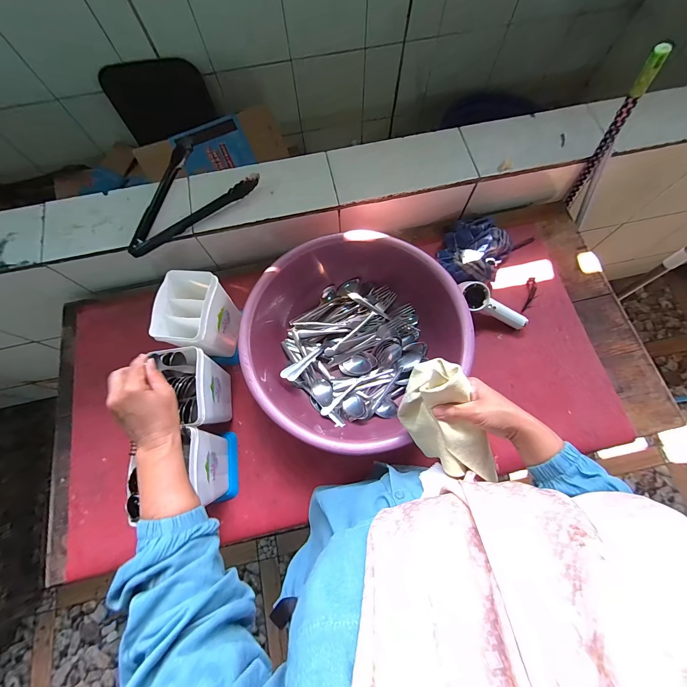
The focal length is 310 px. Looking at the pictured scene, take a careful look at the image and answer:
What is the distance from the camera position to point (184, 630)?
27.2 cm

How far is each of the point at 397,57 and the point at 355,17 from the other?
22.7 centimetres

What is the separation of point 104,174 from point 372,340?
149.4cm

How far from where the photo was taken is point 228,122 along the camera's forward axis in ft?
3.946

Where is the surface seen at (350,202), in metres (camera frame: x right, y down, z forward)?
(0.014, -0.292, 0.644)

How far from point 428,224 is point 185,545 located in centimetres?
73.9

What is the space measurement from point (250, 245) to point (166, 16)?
100.0 centimetres

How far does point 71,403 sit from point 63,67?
1.358m

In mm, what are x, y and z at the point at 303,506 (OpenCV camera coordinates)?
(-72, 297, 564)

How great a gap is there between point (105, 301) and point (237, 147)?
824mm

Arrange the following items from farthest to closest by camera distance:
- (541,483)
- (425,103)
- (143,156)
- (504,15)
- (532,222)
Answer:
(425,103), (504,15), (143,156), (532,222), (541,483)

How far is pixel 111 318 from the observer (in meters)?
0.693

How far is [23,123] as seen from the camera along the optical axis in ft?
4.316

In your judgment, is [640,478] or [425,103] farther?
[425,103]

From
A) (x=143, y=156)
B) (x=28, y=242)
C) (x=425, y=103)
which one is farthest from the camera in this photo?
(x=425, y=103)

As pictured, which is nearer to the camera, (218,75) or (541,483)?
(541,483)

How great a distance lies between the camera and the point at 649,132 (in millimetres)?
745

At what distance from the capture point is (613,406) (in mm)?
612

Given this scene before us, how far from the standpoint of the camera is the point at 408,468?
0.536 meters

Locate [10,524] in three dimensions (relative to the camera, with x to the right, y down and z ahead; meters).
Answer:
(-1.300, 0.707, 1.210)

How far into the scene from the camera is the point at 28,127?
1.332m

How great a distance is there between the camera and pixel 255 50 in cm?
117.0

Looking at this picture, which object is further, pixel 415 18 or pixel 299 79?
pixel 299 79
